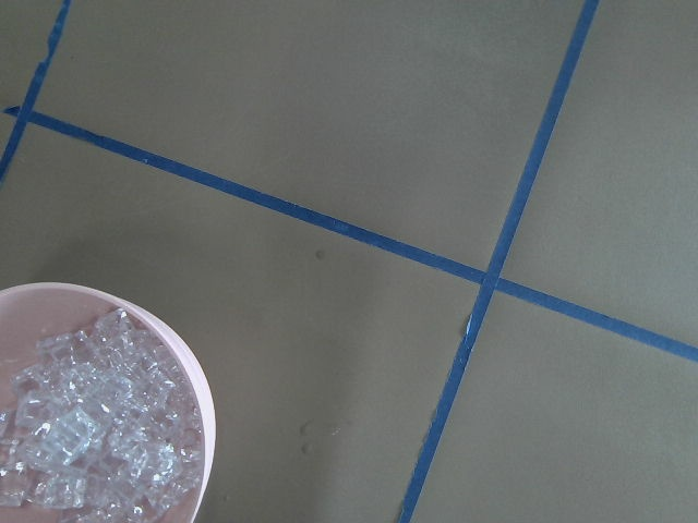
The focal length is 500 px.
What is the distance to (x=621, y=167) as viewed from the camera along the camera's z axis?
0.39 m

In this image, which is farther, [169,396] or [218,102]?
[218,102]

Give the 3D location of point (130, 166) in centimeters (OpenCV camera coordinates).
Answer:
(-17.9, -7.6, 40.9)

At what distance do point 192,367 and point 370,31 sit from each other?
0.29 meters

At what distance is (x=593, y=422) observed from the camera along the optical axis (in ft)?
1.24

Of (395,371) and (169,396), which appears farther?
(395,371)

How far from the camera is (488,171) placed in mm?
391

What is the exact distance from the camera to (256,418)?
0.39 meters

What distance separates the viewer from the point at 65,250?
0.41 meters

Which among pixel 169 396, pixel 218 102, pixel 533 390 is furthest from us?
pixel 218 102

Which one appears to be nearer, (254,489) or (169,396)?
(169,396)

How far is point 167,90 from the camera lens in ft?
1.35

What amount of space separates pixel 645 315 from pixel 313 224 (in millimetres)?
261

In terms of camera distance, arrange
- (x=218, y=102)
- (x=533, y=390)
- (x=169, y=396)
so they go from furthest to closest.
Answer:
(x=218, y=102)
(x=533, y=390)
(x=169, y=396)

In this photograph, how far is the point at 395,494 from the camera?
15.14 inches

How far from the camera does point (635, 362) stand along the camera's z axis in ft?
1.24

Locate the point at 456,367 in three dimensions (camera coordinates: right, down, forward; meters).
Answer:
(0.081, 0.083, 0.386)

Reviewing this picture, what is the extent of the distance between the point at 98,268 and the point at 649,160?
0.44 meters

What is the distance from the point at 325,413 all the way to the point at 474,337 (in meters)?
0.13

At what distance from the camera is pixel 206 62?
409 millimetres

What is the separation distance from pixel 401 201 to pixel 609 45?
0.658 feet

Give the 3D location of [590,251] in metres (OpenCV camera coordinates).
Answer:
(0.183, -0.007, 0.383)

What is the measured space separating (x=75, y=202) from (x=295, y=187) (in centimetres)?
18.1
